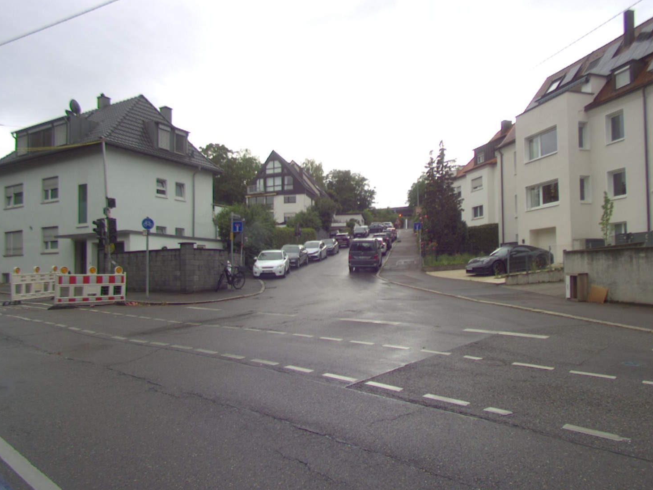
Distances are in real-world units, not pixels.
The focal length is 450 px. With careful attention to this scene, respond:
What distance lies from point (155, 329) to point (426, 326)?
237 inches

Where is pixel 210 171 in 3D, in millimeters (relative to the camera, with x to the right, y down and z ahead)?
(-7928, -4877, 30806)

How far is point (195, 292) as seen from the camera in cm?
1772

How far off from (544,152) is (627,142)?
21.1ft

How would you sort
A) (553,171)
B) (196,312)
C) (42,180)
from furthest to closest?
(42,180) → (553,171) → (196,312)

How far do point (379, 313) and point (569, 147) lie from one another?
1924 cm

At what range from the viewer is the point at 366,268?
27.2m

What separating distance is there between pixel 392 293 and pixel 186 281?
26.0 ft

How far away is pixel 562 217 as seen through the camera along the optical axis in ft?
82.1

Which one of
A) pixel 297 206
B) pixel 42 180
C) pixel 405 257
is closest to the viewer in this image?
pixel 42 180

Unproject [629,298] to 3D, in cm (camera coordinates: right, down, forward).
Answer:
(810, 138, 1171)

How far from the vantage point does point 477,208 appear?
45812mm

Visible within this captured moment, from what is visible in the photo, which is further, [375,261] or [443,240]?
[443,240]

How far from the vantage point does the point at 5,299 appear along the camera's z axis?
1964 cm

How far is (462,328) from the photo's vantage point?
27.8 ft

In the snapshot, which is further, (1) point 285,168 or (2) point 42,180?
(1) point 285,168

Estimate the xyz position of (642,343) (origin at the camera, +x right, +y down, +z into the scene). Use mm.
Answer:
(4933, 1486, 6798)

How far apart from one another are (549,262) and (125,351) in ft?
74.3

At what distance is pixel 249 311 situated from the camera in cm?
1284

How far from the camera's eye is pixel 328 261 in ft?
120

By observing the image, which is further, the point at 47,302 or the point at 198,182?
the point at 198,182

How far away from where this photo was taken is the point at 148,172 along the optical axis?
27191 mm

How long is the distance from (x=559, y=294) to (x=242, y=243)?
16259 millimetres
